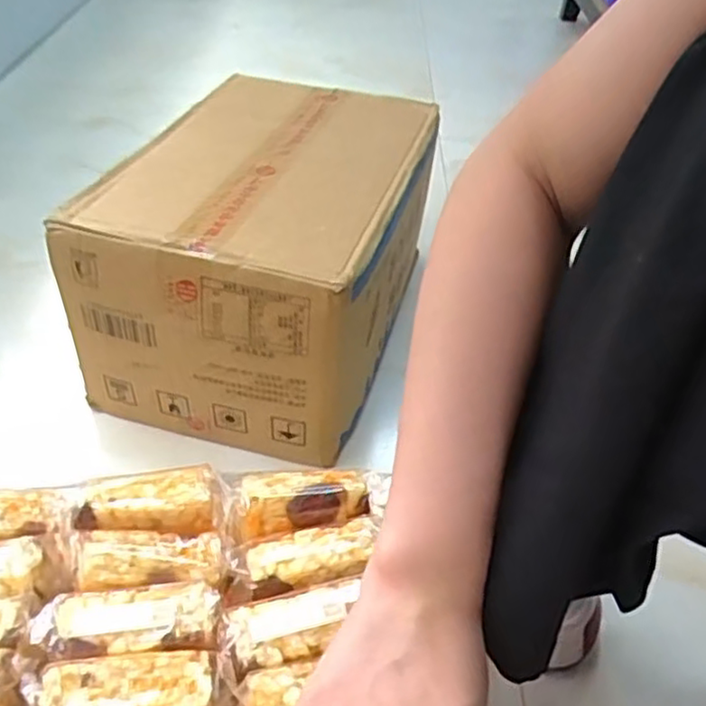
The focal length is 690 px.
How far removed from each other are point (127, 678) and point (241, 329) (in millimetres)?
276

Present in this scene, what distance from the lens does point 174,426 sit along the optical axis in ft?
2.13

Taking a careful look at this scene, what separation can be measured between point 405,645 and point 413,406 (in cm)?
10.3

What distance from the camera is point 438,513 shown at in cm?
30.7

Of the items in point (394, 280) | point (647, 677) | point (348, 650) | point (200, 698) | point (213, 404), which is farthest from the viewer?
point (394, 280)

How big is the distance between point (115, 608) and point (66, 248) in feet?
1.04

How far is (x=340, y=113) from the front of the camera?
76.7 centimetres

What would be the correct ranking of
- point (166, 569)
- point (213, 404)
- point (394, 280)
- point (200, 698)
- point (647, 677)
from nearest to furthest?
1. point (200, 698)
2. point (166, 569)
3. point (647, 677)
4. point (213, 404)
5. point (394, 280)

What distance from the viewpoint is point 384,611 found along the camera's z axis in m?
0.29

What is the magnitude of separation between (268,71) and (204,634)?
1.64 metres

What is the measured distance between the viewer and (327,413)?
58.8 cm

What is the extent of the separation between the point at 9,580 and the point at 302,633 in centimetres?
15.7

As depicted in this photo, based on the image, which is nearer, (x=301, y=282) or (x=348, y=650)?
(x=348, y=650)

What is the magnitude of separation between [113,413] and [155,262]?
0.641 feet

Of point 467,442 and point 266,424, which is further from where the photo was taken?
point 266,424

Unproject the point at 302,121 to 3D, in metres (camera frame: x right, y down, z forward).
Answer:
(-0.053, -0.246, 0.735)

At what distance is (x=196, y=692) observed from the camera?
326 mm

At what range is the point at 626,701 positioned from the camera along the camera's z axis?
0.48 m

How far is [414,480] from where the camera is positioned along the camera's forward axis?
1.023 ft

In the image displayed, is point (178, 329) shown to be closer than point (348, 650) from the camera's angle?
No

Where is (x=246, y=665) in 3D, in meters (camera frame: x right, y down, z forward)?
(-0.052, 0.154, 0.341)

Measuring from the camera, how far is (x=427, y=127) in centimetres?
72.1

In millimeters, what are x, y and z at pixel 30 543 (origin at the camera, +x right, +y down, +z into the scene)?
(-174, 102, 373)
